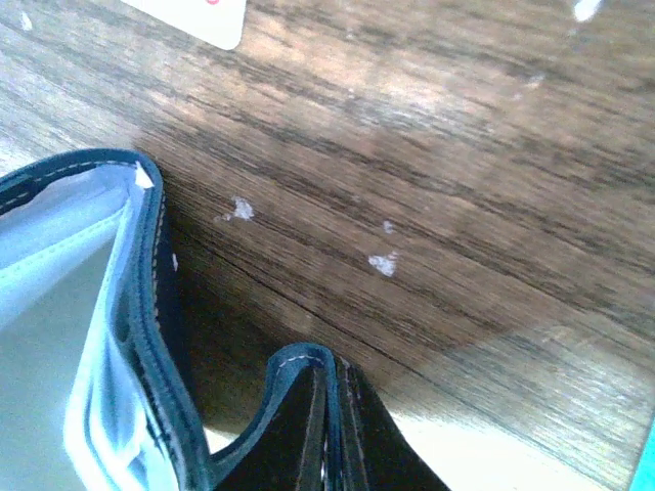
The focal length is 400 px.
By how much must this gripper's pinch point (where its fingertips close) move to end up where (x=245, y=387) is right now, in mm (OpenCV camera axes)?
(-26, 8, 25)

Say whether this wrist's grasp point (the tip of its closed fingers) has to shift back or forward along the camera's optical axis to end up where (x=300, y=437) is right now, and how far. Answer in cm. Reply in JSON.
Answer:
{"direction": "back", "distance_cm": 3.3}

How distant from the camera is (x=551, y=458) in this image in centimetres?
7.8

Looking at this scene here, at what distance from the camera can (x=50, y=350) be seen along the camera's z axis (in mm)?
88

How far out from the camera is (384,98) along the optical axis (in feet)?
0.20

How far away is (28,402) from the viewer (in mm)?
85

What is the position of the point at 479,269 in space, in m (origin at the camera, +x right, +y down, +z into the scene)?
(0.026, 0.004, 0.068)

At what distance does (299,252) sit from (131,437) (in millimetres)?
50

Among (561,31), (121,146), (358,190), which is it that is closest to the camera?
(561,31)

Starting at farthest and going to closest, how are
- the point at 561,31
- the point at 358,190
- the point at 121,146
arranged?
the point at 121,146, the point at 358,190, the point at 561,31

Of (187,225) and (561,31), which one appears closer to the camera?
(561,31)

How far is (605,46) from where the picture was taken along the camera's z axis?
47mm

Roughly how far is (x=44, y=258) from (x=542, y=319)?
0.10 m

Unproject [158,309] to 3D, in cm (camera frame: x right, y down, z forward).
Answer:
(-3.5, 1.3, 8.3)

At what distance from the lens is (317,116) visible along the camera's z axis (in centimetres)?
6.9

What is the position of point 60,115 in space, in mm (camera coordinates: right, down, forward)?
(-69, -34, 102)

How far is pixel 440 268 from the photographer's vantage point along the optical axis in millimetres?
71

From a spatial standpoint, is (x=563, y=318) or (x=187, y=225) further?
(x=187, y=225)

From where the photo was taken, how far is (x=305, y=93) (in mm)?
68

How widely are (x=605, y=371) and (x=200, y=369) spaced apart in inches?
4.27

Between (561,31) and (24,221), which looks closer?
(561,31)

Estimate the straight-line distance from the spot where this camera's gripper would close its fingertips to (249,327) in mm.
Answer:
27

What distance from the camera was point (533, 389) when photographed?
0.07 m

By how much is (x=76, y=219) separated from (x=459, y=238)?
3.20 inches

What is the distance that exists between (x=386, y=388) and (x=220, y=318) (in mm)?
48

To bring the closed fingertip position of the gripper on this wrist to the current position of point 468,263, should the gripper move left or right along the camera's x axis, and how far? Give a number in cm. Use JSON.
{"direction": "right", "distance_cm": 2.3}
